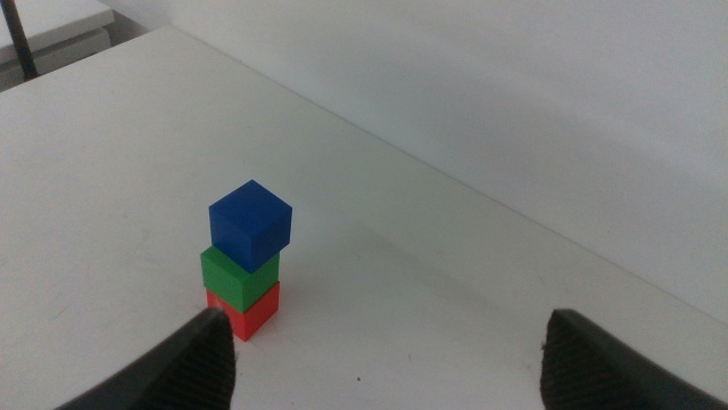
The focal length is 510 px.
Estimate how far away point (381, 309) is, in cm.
57.0
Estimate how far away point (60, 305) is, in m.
0.507
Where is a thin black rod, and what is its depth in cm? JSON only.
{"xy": [18, 33], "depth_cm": 76.9}
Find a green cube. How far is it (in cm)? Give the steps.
Pixel: (239, 286)
Edge pixels: (202, 276), (273, 284)
Apparent size = √((273 − 202)² + (284 − 276)²) = 71 px
True size ≈ 6.6 cm
Distance from the camera = focal length × true size ÷ apparent size = 510 × 6.6 ÷ 71 = 47.4 cm
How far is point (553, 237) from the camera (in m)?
0.702
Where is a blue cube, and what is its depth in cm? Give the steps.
Pixel: (251, 214)
Edge pixels: (220, 199), (280, 249)
Apparent size = √((280 − 220)² + (249 − 199)²) = 78 px
True size ≈ 7.0 cm
Distance from the camera = focal length × true size ÷ apparent size = 510 × 7.0 ÷ 78 = 45.8 cm
